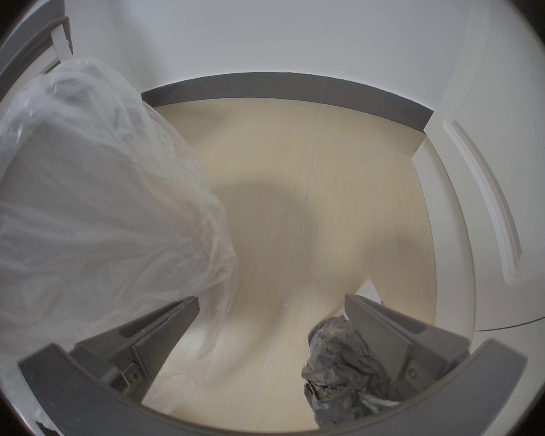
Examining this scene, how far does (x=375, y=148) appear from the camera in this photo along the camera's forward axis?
0.341m

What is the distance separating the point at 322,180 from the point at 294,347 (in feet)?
0.908

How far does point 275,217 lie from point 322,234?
0.262 ft

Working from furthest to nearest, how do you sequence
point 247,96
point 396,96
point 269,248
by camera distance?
point 247,96 → point 396,96 → point 269,248

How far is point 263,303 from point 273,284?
3.0cm

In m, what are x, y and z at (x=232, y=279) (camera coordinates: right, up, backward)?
(-0.057, -0.088, -0.215)

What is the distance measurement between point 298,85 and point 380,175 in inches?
15.29

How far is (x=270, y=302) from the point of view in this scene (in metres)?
0.200

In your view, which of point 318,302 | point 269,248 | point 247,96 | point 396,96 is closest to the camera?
point 318,302

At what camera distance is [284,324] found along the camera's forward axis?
7.31 inches

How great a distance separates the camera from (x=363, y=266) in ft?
0.704

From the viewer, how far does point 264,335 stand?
0.179 metres

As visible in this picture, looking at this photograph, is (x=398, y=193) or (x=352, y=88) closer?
(x=398, y=193)

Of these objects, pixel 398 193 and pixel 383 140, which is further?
pixel 383 140

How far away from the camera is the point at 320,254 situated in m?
0.228

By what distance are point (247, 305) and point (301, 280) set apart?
0.271ft

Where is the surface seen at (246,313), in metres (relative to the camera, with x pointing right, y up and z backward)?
(-0.034, -0.129, -0.193)

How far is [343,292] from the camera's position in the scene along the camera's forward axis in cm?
20.0

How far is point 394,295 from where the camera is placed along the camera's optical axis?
18.9 cm

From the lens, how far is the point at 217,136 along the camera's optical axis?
0.378 metres

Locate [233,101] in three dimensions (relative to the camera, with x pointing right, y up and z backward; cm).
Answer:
(-14.0, 42.4, -49.0)

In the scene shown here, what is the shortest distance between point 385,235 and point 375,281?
0.270ft

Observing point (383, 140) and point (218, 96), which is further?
point (218, 96)
